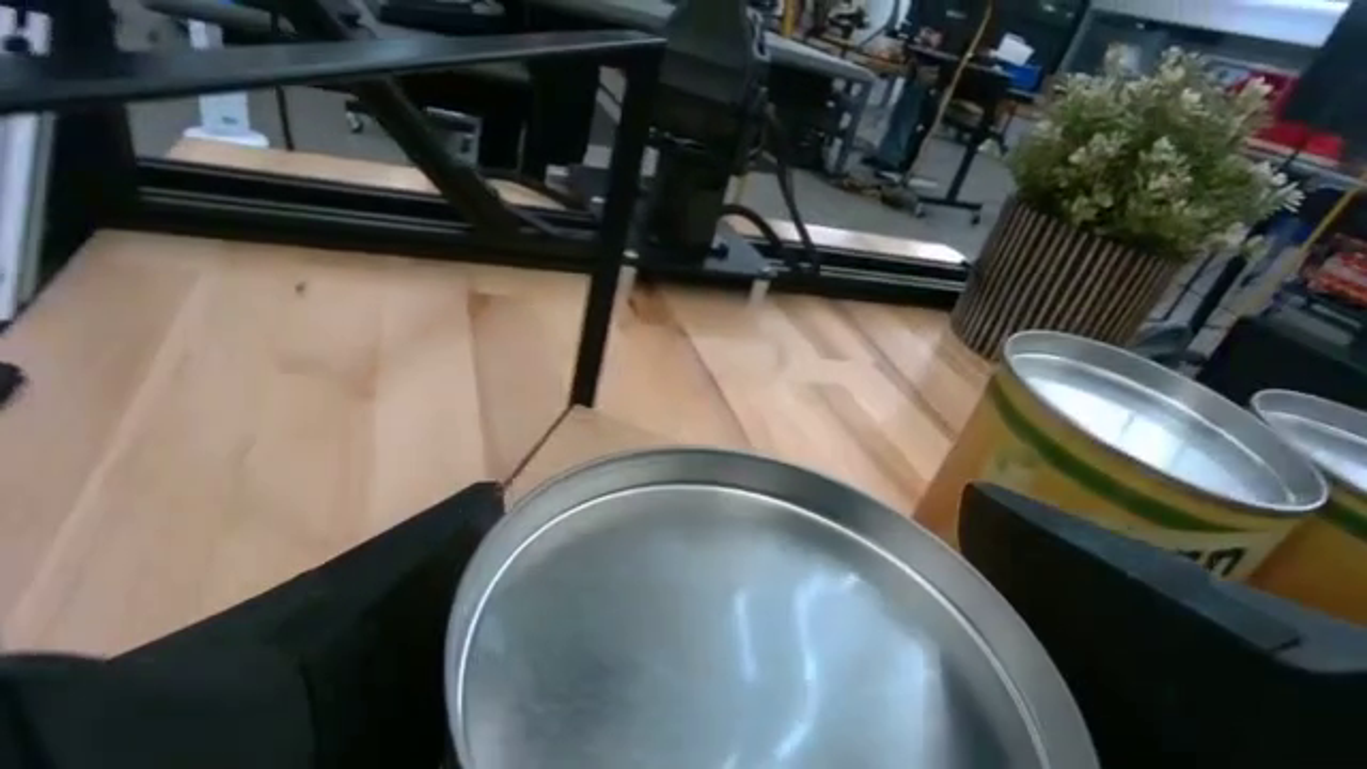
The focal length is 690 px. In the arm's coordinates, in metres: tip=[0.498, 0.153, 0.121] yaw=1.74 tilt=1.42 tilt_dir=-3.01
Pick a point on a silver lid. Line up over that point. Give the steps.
Silver lid: pixel (740, 620)
Where the gripper would land: (744, 504)
Offset right in the image ≈ -0.002 m
Offset up in the image ≈ -0.021 m
Image right, in the arm's axes = (cos(yaw), sin(yaw)) = (cos(1.74), sin(1.74)) = (-0.168, 0.986)
Image up, in the arm's axes = (-sin(yaw), cos(yaw)) = (-0.986, -0.168)
Move = offset right × image right + offset up × image up = -0.002 × (-0.168, 0.986) + (-0.021) × (-0.986, -0.168) = (0.021, 0.002) m
Target = tip + move = (0.498, 0.153) + (0.021, 0.002) = (0.519, 0.155) m
Distance to move = √(0.021² + 0.002²) = 0.021 m
Lined up already (within 0.02 m)? 0.021 ≥ 0.02, so no
